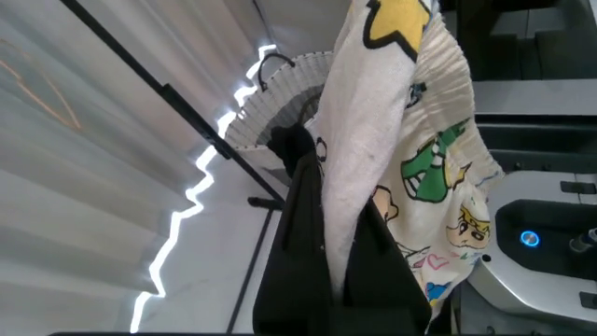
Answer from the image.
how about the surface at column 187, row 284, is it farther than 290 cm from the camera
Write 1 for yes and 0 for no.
0
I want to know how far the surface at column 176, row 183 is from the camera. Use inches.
55.3 in
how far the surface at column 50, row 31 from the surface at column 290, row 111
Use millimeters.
813 mm
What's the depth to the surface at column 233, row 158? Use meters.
0.954 m
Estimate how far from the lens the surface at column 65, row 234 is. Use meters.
1.022 m
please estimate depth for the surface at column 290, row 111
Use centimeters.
120.1 cm
